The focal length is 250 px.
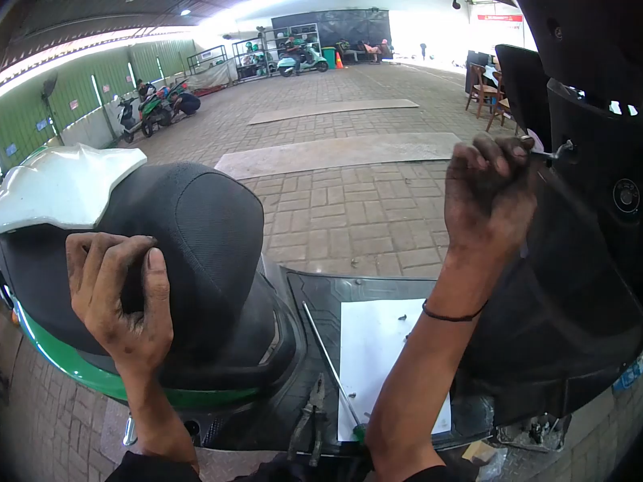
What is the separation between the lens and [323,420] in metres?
0.342

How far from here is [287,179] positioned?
178.7 centimetres

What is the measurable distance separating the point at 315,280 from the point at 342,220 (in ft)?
2.707

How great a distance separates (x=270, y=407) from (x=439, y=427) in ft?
1.002

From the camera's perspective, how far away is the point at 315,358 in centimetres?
43.7

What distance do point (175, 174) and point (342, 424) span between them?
449mm

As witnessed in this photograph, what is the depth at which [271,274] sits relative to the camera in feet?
1.890

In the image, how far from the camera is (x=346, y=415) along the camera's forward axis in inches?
13.94

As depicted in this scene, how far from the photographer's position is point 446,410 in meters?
0.324

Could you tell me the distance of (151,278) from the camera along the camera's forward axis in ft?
0.477

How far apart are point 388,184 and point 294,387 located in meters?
1.423

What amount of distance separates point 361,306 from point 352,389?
18.6 centimetres

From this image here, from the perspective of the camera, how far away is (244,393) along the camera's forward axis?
343 mm

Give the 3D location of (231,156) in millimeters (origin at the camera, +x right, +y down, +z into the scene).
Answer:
(-892, -838, 2250)

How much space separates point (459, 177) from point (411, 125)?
2677 millimetres

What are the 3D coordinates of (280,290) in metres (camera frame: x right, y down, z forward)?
(-0.093, 0.113, 0.550)

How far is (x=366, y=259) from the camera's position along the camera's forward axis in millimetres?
1152

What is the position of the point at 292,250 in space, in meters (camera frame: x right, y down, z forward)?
(-0.148, 0.046, 1.247)
